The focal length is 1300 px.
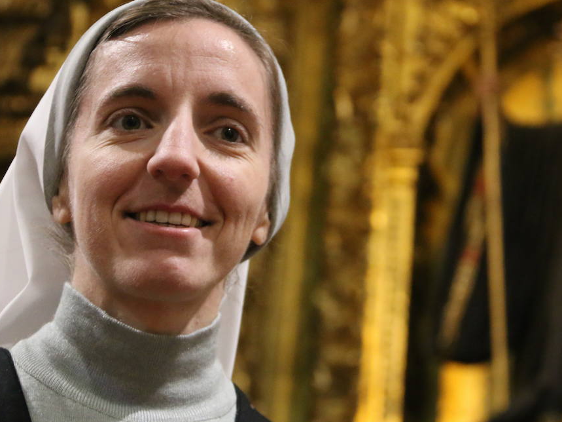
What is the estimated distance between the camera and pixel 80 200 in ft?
4.42

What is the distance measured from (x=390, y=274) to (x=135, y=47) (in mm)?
3522

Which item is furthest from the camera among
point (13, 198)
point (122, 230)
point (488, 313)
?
point (488, 313)

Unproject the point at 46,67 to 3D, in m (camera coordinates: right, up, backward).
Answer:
(-0.98, 0.60, -5.51)

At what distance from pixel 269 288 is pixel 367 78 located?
913 millimetres

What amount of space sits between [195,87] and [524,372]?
3.49 metres

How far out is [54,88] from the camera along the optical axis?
58.2 inches

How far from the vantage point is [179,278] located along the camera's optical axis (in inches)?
51.0

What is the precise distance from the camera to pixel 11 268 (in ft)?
5.10

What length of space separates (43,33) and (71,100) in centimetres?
424

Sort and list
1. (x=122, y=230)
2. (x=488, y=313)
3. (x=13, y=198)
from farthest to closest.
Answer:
(x=488, y=313) > (x=13, y=198) > (x=122, y=230)

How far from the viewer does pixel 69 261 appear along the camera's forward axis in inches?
57.7

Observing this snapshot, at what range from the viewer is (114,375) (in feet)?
4.41

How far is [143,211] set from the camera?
132 cm

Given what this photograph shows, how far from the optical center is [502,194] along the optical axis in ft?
15.9

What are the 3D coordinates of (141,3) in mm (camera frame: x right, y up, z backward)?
(-153, 227, -1433)

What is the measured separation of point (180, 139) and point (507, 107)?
13.2 ft

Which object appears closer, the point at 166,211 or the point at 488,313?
the point at 166,211

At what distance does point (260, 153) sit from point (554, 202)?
3558 mm

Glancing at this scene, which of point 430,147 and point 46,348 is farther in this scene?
point 430,147

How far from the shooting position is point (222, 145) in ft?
4.50

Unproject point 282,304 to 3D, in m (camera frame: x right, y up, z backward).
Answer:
(0.01, -0.36, -5.03)

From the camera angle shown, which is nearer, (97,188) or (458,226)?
(97,188)
